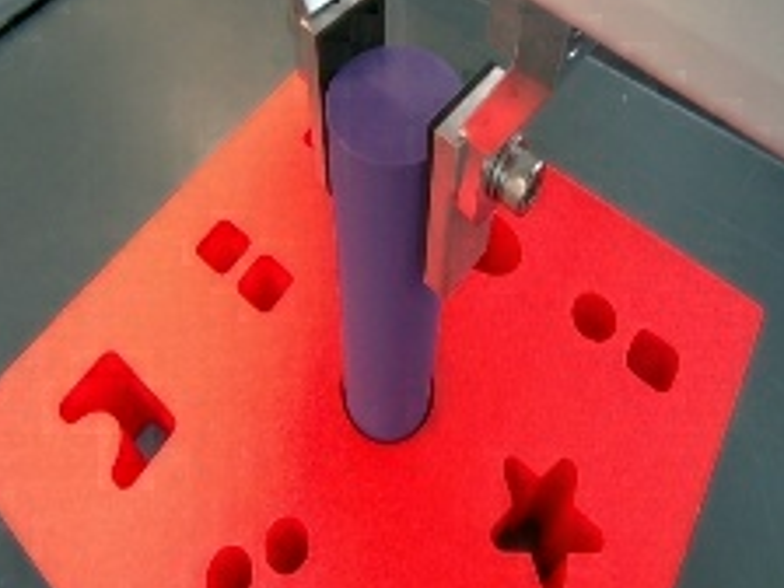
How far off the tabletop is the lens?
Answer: 23.5 cm
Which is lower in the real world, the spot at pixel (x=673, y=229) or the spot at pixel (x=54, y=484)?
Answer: The spot at pixel (x=673, y=229)
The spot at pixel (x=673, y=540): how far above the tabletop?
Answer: 5.2 cm
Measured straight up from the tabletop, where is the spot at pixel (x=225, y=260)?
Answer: 3.2 cm
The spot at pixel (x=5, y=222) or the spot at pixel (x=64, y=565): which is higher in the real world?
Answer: The spot at pixel (x=64, y=565)
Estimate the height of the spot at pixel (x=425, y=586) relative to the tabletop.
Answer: 5.0 cm
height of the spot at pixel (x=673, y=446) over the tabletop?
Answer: 5.1 cm
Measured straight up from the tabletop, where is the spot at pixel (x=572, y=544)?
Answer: 3.7 cm
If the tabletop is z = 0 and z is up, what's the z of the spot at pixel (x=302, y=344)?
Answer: 4.8 cm
